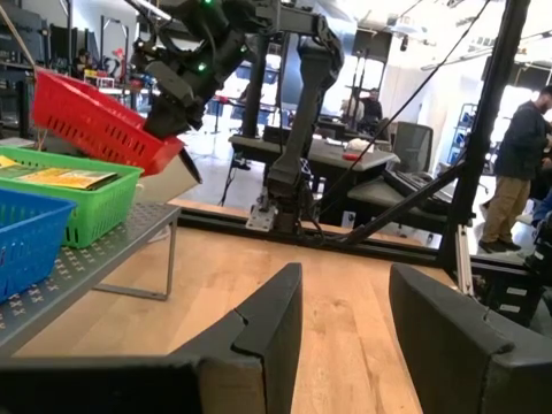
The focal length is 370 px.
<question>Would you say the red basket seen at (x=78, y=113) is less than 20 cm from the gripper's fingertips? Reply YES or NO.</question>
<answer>NO</answer>
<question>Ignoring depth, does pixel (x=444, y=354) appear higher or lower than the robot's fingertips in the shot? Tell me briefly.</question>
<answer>Pixel (x=444, y=354) is lower in the shot.</answer>
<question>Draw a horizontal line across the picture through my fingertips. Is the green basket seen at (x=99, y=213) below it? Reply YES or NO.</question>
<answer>NO.</answer>
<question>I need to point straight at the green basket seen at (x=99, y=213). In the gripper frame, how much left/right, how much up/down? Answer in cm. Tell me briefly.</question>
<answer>Shift 20.5 cm left and 6.1 cm down.</answer>
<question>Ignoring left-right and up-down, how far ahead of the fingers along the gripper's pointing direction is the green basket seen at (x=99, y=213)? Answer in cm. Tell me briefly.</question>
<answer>21.6 cm along the approach axis.</answer>
